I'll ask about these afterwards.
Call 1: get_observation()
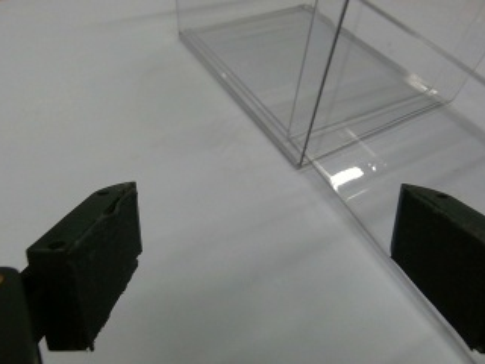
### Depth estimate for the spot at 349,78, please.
Around 28.5 centimetres.

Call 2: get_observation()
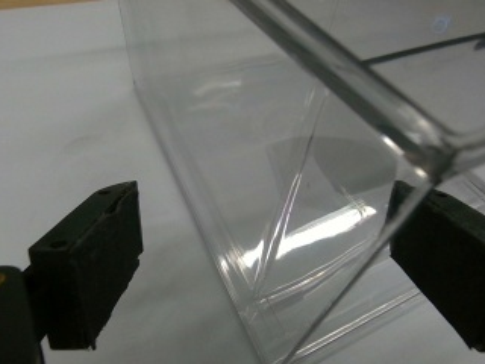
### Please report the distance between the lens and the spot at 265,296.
I'd estimate 13.6 centimetres.

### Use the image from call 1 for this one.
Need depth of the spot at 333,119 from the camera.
Estimated at 24.8 centimetres.

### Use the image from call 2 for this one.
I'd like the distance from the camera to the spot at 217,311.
Its depth is about 13.0 centimetres.

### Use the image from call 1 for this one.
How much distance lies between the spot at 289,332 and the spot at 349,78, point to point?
About 22.0 centimetres, straight-line.

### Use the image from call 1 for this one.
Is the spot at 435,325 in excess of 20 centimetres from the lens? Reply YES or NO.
NO

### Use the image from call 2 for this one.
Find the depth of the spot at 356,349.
Close to 12.6 centimetres.

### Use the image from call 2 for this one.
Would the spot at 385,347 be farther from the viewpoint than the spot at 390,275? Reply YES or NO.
NO

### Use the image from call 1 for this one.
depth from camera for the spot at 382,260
Around 17.7 centimetres.

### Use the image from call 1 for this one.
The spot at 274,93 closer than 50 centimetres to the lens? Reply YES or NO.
YES

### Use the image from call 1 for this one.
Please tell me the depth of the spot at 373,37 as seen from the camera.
31.2 centimetres or so.

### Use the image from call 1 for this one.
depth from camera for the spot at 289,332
14.9 centimetres or so.

